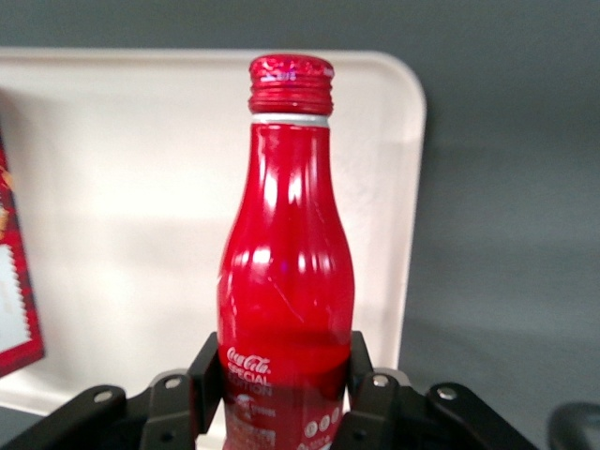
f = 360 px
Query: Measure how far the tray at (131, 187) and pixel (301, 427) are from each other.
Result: ~8.2 inches
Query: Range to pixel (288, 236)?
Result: ~4.0 inches
